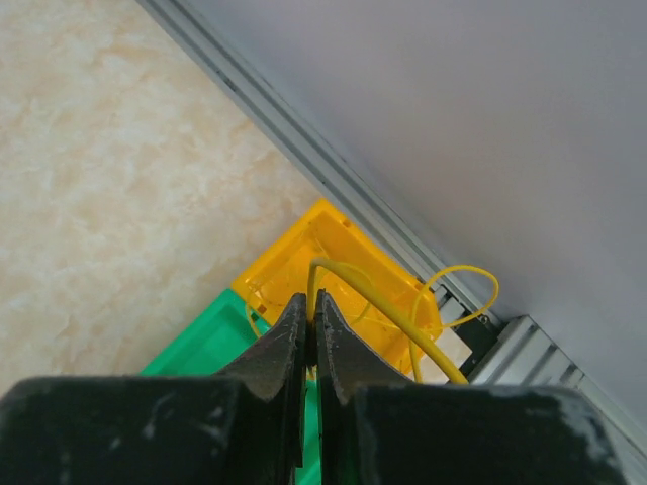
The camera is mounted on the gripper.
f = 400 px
Q1. Quick sanity check: the spot at (317,21) more than 72 centimetres out from the camera? Reply YES or NO.
A1. NO

Q2. which one is more distant the spot at (534,259) or the spot at (584,196)
A2. the spot at (534,259)

Q3. Taking depth into account, what's the distance between the spot at (631,324) and the spot at (47,311)?
A3. 54.6 centimetres

Q4. camera to the spot at (316,94) distance pls
A4. 48.0 centimetres

Q5. How far away from the viewer does the spot at (47,311) sit?
A5. 38.4 centimetres

